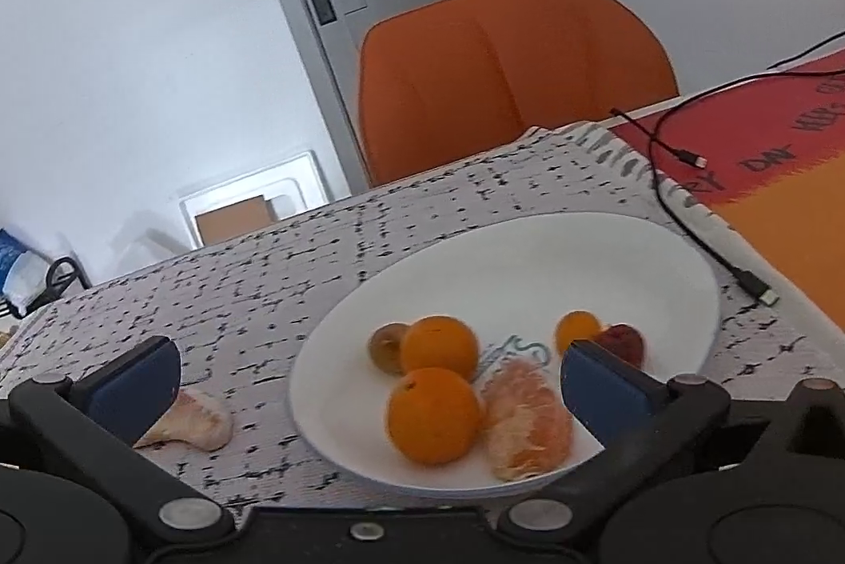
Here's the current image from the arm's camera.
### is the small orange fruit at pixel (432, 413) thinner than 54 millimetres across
Yes

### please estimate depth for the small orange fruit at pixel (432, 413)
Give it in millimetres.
227

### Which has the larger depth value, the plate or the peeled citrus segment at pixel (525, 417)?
plate

